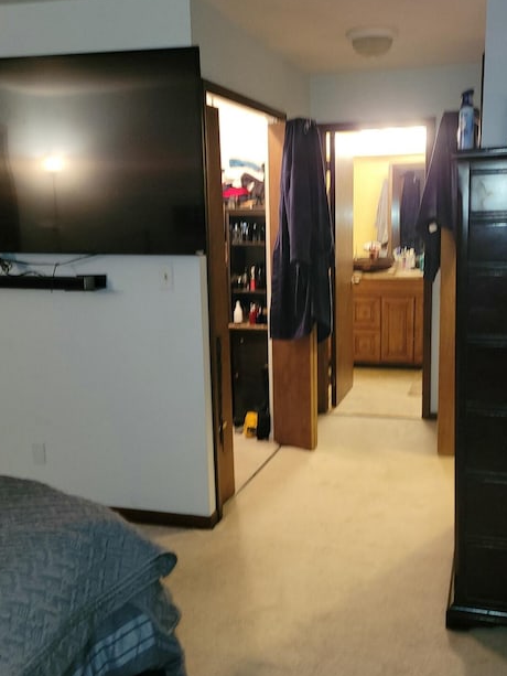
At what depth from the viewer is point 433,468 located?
158 inches

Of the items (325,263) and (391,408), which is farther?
(391,408)

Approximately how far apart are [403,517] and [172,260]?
1679mm

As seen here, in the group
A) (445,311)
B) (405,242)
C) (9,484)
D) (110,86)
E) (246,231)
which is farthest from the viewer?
(405,242)

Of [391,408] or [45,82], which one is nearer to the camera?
[45,82]

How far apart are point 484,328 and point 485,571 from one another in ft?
2.91

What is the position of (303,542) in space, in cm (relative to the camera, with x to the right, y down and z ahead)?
(23, 94, 320)

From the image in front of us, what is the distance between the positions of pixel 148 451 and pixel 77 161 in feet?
4.55

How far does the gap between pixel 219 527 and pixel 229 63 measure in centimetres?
222

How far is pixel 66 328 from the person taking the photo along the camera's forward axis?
11.1 ft

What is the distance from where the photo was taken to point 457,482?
2451 mm

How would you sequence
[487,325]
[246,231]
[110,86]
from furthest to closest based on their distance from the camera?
[246,231], [110,86], [487,325]

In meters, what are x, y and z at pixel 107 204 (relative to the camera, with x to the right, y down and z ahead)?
(-0.65, -0.60, 3.15)

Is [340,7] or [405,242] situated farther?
[405,242]

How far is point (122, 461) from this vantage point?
135 inches

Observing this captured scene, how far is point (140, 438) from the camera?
3.38 metres

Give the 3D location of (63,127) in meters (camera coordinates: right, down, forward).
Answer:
(-0.85, -0.94, 3.16)

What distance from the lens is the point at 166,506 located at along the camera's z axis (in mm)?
3403

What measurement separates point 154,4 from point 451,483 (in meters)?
2.80

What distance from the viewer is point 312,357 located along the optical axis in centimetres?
431

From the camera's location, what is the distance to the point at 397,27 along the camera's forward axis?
11.3 feet

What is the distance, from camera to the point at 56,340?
3414 millimetres

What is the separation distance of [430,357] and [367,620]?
2.53 meters
